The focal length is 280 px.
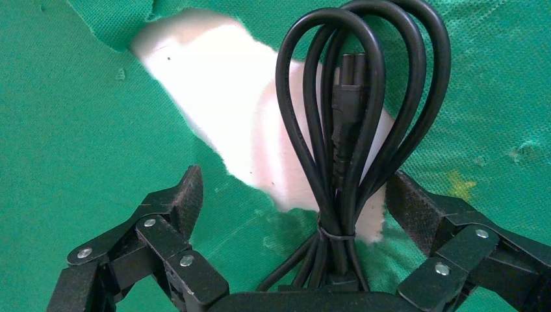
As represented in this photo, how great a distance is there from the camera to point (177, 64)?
17.3cm

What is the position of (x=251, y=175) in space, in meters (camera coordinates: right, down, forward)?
(-0.017, 0.011, 0.186)

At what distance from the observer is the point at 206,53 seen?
0.167 m

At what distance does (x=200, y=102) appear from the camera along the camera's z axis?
178 mm

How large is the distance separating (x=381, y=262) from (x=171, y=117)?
0.167 m

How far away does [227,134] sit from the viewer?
181 mm

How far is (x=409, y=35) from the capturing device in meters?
0.120

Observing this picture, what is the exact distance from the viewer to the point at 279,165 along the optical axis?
0.585ft

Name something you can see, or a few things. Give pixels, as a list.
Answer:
- power cord (351, 129)

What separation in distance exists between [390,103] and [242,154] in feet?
0.305

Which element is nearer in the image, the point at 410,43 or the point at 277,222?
the point at 410,43

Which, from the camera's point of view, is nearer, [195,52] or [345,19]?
[345,19]

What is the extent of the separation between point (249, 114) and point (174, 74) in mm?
54

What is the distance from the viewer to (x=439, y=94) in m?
0.127

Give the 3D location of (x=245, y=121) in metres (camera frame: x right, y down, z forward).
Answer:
(-0.019, -0.024, 0.175)

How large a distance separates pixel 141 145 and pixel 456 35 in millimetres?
201

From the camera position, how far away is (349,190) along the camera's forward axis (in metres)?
0.135
